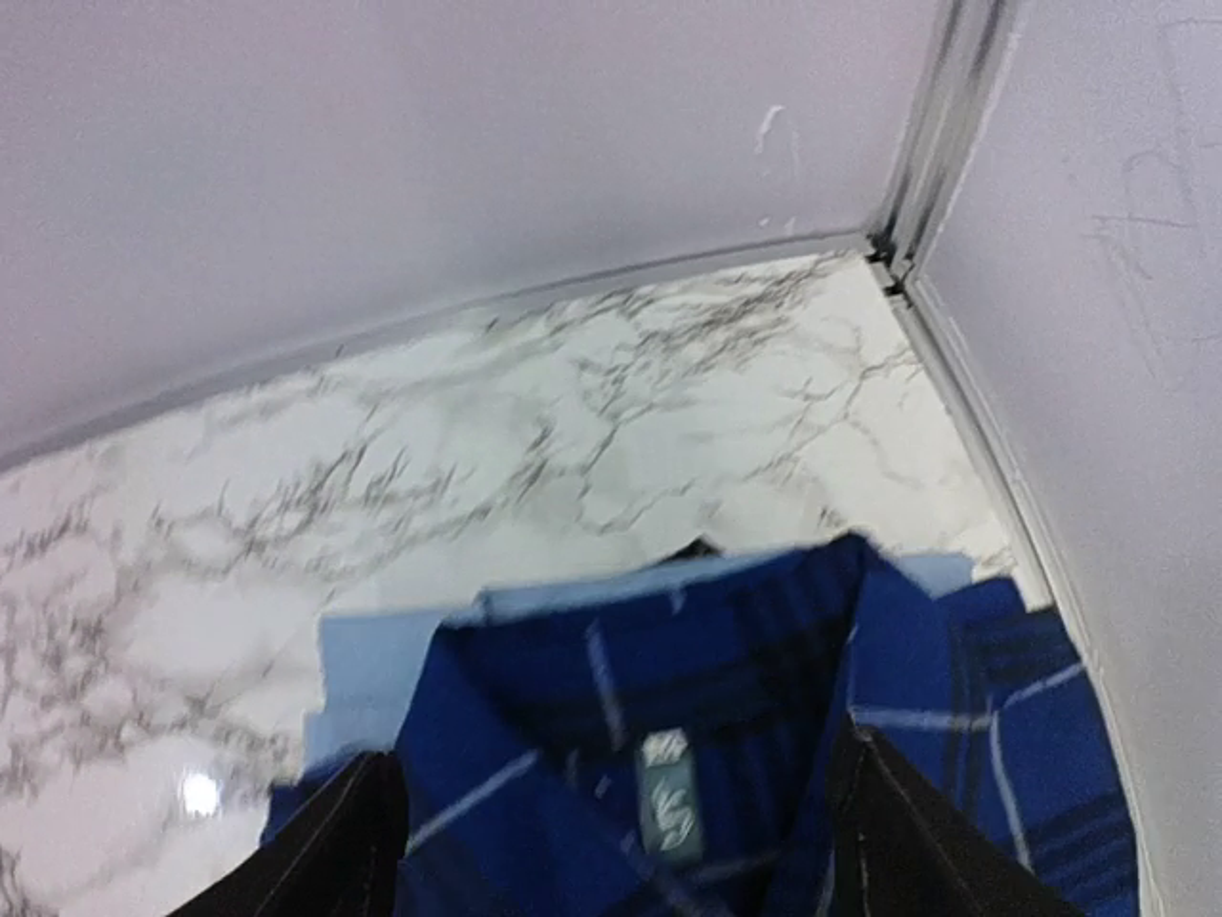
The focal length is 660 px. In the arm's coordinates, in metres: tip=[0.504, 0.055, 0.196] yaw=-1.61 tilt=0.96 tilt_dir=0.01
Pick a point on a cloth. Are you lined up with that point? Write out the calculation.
Cloth: pixel (537, 711)
Spot straight below the gripper: (633, 786)
Error right in the picture ≈ -0.024 m
Error up in the picture ≈ 0.022 m
Picture right, in the arm's axes = (cos(yaw), sin(yaw)) = (cos(-1.61), sin(-1.61)) = (-0.039, -0.999)
Picture up, in the arm's axes = (-sin(yaw), cos(yaw)) = (0.999, -0.039)
Move = error right · picture right + error up · picture up = -0.024 · (-0.039, -0.999) + 0.022 · (0.999, -0.039) = (0.023, 0.023) m
Goal = tip + move = (0.504, 0.055) + (0.023, 0.023) = (0.527, 0.078) m
Length of the move = √(0.023² + 0.023²) = 0.033 m
Lined up (within 0.02 m)? 0.033 ≥ 0.02, so no
